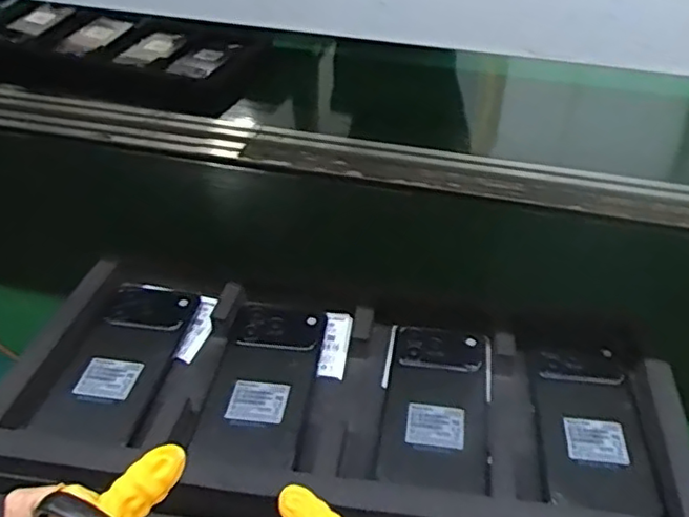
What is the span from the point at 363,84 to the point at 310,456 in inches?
40.45

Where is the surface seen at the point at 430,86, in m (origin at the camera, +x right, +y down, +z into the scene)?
(0.175, -0.351, 1.329)

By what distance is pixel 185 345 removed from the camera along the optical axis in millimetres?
535

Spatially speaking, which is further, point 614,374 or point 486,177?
point 486,177

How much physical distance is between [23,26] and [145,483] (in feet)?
3.800

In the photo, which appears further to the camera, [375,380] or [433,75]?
[433,75]

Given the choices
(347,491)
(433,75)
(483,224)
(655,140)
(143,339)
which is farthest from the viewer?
(655,140)

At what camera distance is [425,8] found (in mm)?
309

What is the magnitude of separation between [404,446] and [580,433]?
126mm

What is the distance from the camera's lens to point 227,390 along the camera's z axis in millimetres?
492

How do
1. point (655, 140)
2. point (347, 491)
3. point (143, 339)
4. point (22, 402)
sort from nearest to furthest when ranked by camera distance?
point (347, 491), point (22, 402), point (143, 339), point (655, 140)

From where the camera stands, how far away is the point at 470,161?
89.3 centimetres

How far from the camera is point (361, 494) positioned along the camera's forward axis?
0.409m

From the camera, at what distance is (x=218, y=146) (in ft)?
3.070

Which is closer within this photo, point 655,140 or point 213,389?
point 213,389

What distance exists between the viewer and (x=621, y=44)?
28.8 centimetres

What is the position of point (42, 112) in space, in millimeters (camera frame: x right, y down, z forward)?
(-420, -203, 933)

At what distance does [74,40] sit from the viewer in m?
1.126

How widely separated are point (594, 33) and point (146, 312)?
15.90 inches

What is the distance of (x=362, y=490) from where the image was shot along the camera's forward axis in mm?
412

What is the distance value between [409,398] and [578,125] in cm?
188.0

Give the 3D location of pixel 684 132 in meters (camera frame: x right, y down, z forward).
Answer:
(1.304, -0.482, 2.446)

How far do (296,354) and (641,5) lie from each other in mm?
347
